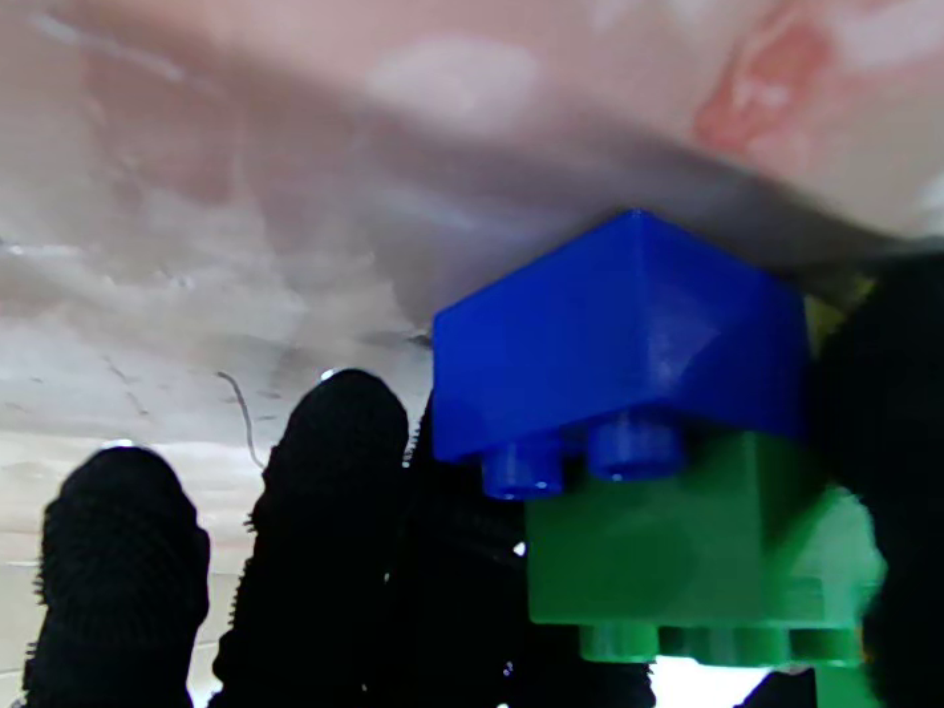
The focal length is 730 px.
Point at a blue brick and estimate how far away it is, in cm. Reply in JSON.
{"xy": [633, 344], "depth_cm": 6.6}
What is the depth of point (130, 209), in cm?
7.2
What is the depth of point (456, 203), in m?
0.07
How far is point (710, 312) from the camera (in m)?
0.07
